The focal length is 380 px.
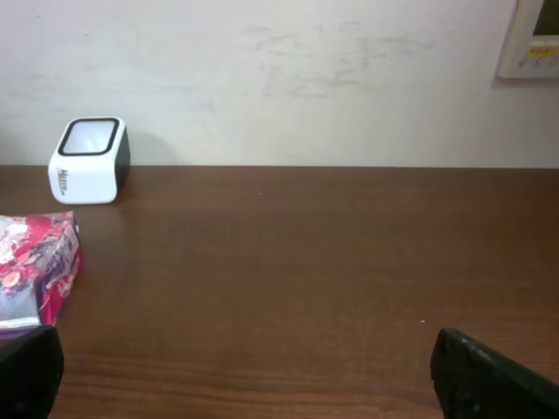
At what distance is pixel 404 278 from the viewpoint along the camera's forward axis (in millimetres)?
389

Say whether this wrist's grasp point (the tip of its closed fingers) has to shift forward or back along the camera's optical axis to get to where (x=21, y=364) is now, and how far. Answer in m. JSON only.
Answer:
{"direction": "back", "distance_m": 0.020}

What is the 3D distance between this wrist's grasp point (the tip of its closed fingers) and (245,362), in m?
0.22

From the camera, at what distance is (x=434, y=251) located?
1.415 feet

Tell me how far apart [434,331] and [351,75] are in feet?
1.26

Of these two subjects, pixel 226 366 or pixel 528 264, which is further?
pixel 528 264

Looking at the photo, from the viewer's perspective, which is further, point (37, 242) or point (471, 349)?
point (37, 242)

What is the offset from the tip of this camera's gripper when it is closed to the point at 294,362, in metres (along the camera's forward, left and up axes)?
(0.200, -0.020, -0.084)

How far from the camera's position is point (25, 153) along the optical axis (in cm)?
60.8

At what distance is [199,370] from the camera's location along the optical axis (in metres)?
0.28

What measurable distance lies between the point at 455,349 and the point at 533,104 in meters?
0.64

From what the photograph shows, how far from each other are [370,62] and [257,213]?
0.916ft

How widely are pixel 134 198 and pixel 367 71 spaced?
1.263 ft

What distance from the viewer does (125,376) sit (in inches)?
10.81

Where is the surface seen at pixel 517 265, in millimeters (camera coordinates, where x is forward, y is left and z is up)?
(414, -245, -59)

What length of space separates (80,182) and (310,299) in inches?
13.53

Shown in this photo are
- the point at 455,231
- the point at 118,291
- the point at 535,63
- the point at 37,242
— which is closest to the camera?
the point at 37,242

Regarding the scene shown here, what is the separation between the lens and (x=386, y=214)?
1.643 feet

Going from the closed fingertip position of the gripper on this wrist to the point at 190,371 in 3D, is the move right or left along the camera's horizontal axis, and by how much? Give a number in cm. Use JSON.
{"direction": "left", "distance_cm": 5.9}

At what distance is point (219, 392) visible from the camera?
0.880ft

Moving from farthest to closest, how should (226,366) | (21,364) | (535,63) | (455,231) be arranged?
(535,63), (455,231), (226,366), (21,364)

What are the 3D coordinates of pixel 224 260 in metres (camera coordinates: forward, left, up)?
(0.404, 0.060, -0.054)

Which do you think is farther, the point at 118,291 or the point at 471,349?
the point at 118,291

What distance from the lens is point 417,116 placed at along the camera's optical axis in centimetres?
60.3

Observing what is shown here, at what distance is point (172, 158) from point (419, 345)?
46.8cm

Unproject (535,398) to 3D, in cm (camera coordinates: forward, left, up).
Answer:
(6.7, -4.2, -3.1)

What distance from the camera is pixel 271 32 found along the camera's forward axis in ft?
1.75
